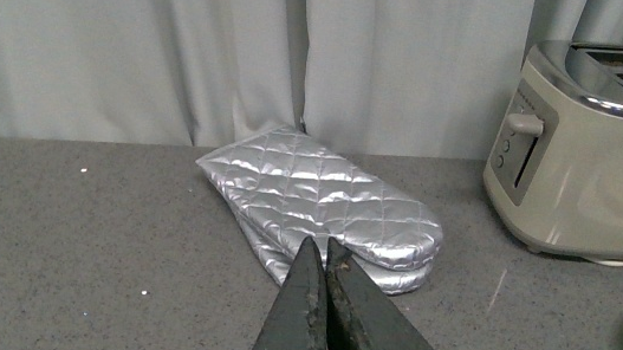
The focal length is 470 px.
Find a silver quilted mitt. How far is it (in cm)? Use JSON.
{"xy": [287, 189], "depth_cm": 52.3}
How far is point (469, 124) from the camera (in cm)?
60.5
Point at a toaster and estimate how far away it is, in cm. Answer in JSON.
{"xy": [566, 164], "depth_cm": 42.8}
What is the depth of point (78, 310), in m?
0.417
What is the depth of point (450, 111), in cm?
59.9
